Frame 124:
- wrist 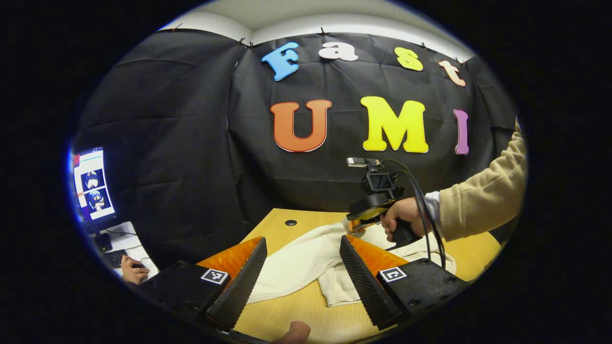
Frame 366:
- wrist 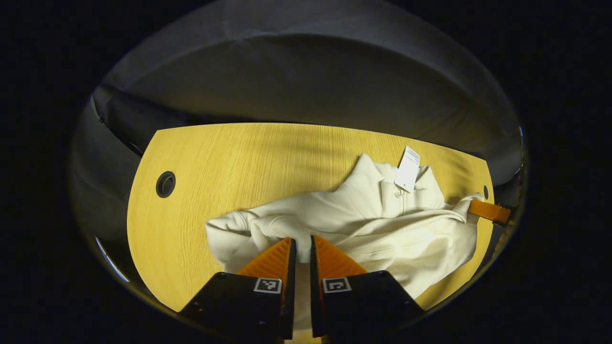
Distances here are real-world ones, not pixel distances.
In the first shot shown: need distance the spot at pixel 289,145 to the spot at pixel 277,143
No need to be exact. 68 mm.
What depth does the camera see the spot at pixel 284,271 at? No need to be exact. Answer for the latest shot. 85 mm.
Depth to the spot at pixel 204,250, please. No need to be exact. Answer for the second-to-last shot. 692 mm.
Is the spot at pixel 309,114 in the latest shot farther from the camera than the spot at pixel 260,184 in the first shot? No.
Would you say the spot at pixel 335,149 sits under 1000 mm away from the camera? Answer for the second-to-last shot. Yes.
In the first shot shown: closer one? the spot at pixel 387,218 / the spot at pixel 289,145 The spot at pixel 387,218.
